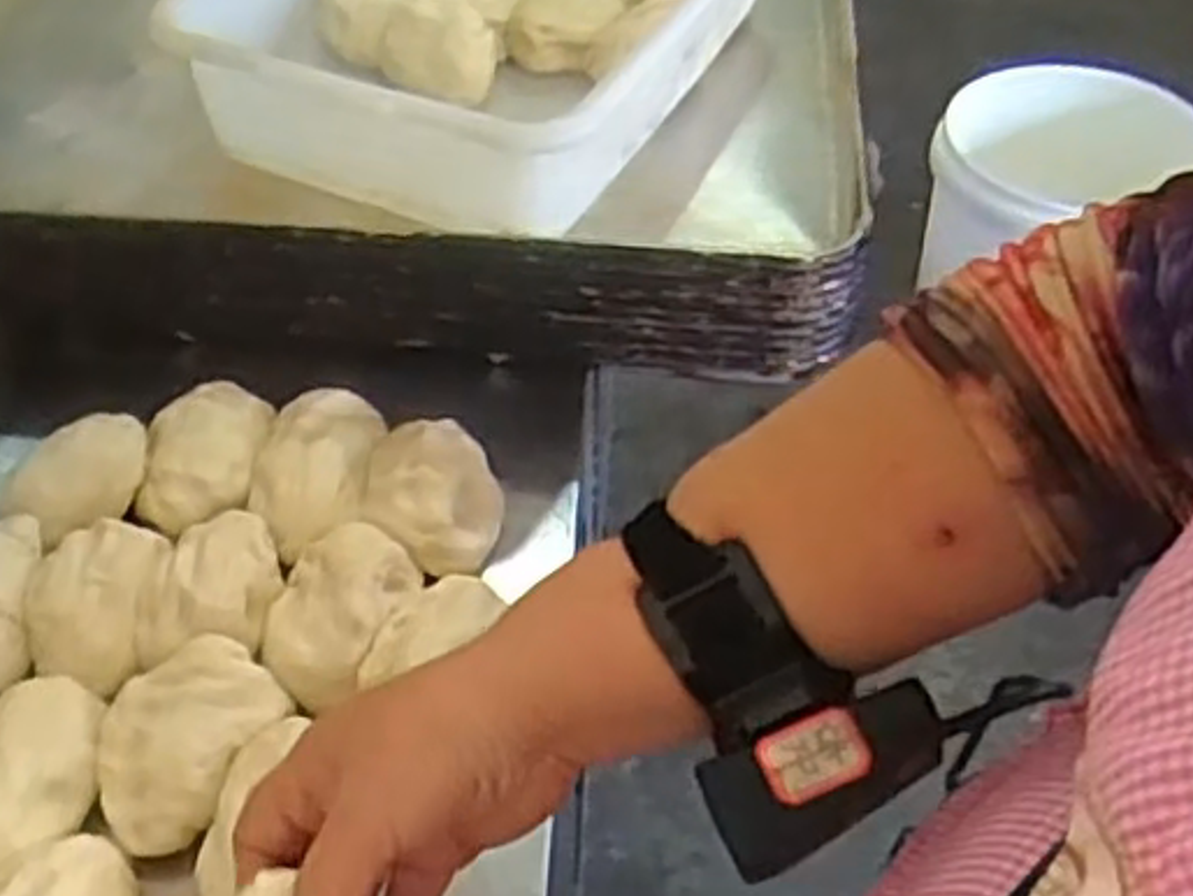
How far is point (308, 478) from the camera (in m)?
0.649
